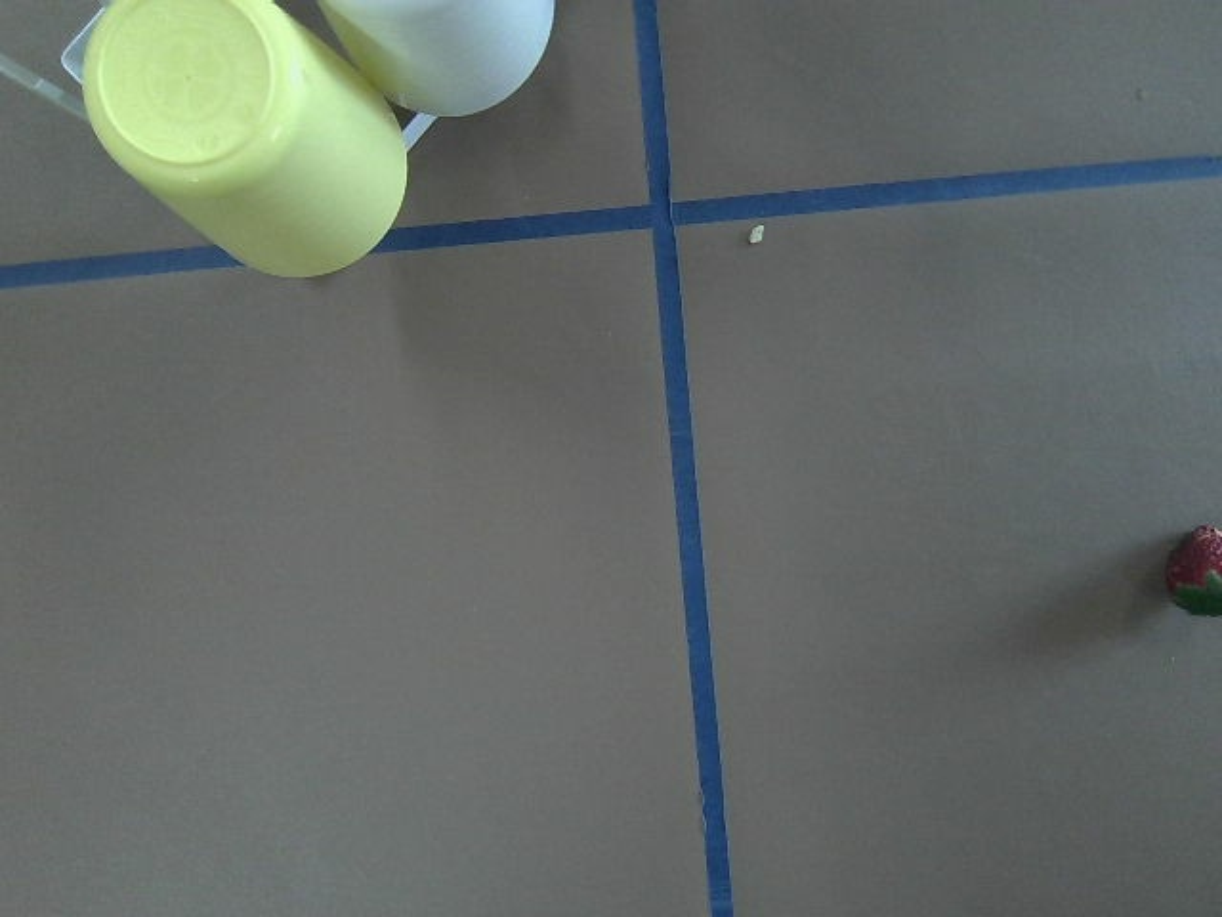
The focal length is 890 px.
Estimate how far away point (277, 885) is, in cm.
38.8
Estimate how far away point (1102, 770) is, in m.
0.382
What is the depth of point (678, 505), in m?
0.379
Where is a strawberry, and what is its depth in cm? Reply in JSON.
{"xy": [1194, 564], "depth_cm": 35.8}
